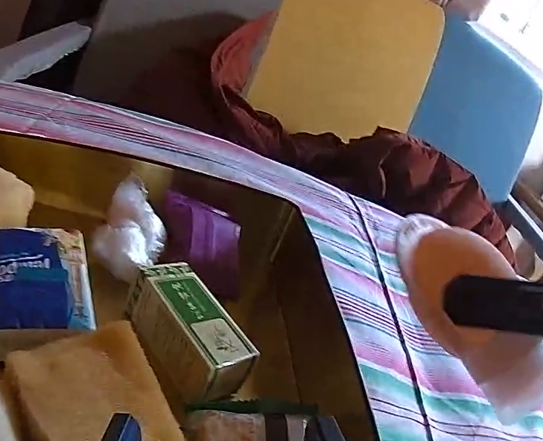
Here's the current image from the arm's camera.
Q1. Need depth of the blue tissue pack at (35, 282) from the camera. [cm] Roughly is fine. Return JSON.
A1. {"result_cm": 19}

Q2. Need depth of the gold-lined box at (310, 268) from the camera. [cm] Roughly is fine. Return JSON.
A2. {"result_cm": 27}

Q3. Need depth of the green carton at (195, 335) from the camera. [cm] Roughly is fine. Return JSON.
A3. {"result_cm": 20}

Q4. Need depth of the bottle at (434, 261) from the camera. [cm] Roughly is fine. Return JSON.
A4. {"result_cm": 16}

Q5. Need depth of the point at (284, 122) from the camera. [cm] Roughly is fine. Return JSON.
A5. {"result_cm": 103}

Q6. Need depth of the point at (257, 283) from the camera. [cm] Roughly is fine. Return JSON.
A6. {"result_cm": 32}

